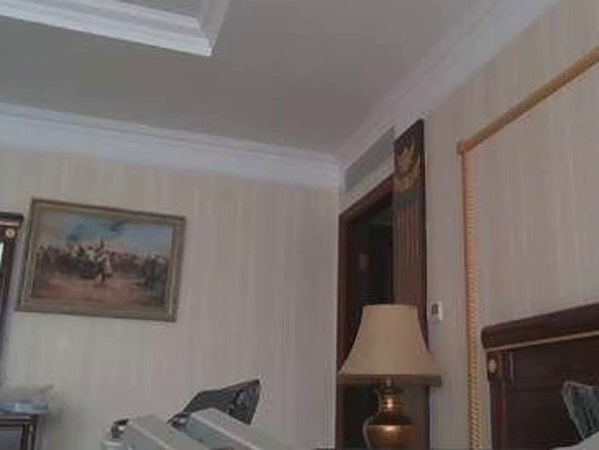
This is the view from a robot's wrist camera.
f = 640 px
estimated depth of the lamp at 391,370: 2.45 meters
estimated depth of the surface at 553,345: 1.89 meters
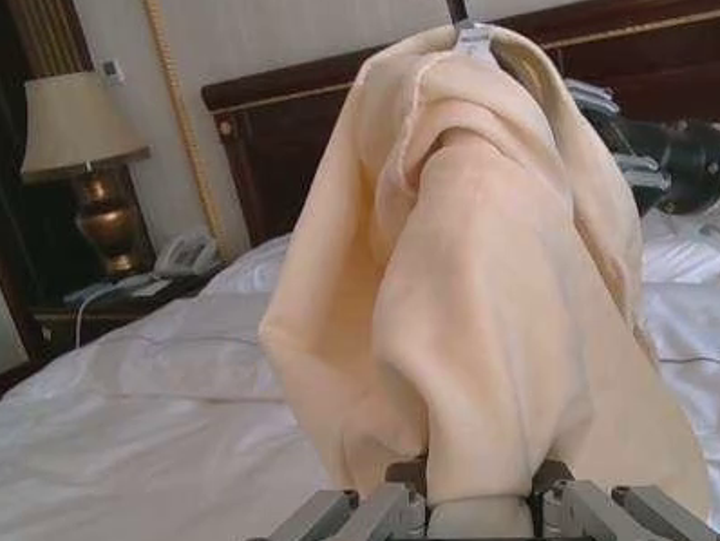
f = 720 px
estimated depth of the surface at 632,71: 1.76 meters
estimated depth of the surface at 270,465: 1.08 meters
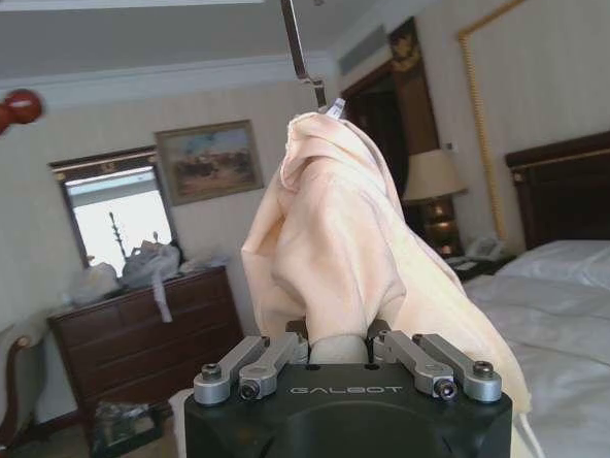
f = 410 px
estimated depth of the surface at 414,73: 2.94 meters
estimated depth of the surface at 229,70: 3.55 meters
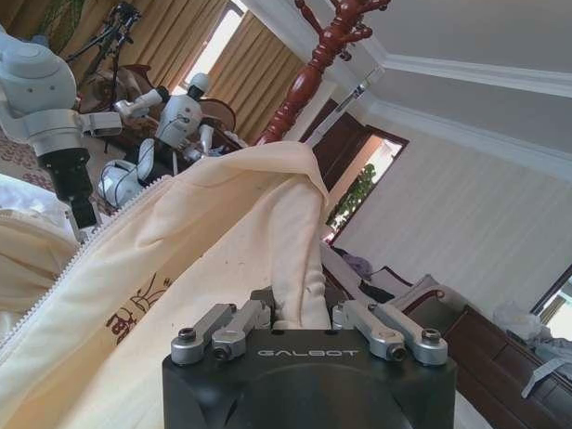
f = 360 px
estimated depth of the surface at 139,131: 3.76 meters
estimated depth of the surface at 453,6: 2.71 meters
